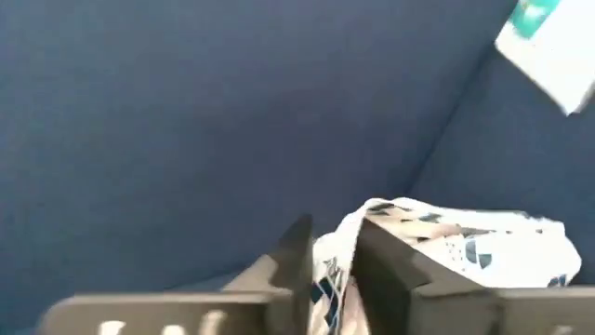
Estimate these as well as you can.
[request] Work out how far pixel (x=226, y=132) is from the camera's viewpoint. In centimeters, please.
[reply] roughly 13.2 centimeters
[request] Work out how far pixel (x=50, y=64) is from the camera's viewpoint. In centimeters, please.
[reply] roughly 8.9 centimeters
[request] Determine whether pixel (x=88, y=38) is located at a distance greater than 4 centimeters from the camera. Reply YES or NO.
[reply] YES
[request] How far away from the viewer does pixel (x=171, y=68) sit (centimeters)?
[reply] roughly 10.3 centimeters
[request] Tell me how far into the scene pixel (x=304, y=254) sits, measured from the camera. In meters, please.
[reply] roughly 0.073 meters
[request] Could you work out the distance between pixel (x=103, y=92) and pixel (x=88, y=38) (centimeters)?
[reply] roughly 1.8 centimeters
